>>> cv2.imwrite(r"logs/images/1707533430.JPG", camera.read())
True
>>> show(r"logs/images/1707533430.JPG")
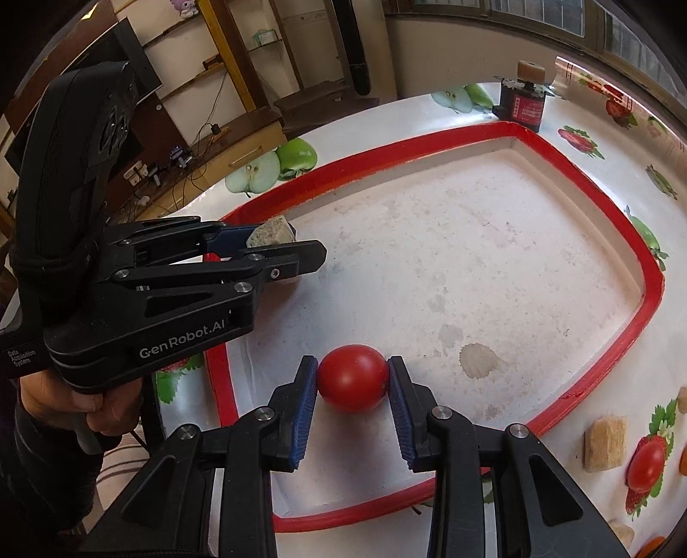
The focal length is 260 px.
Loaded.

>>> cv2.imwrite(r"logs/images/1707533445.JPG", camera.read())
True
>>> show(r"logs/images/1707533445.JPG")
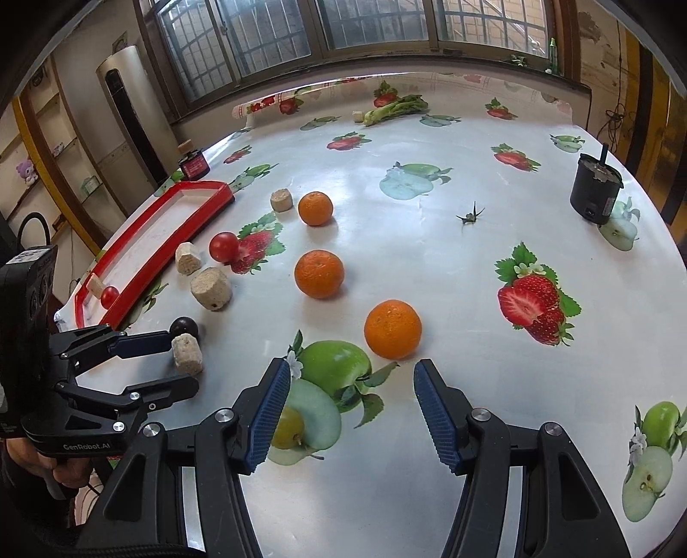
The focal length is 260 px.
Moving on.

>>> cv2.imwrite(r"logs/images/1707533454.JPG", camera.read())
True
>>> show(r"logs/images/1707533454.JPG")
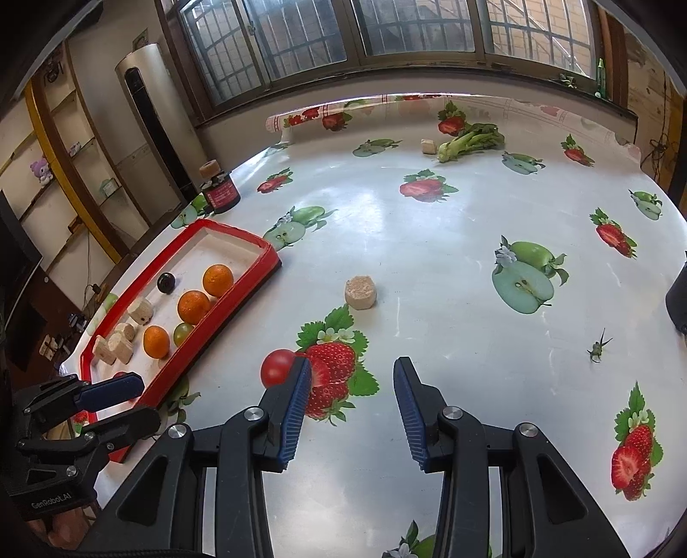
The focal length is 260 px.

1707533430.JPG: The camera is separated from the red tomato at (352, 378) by 10 centimeters.
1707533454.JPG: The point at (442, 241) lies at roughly 24 centimeters from the camera.
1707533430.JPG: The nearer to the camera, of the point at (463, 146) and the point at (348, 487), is the point at (348, 487).
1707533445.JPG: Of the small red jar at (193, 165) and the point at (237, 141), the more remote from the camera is the point at (237, 141).
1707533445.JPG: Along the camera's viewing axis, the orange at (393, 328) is 14 centimeters out.
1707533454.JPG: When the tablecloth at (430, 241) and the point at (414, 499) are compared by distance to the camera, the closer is the point at (414, 499).
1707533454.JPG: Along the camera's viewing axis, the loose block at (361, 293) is 20 centimeters out.
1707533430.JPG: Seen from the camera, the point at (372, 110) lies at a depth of 23 centimeters.
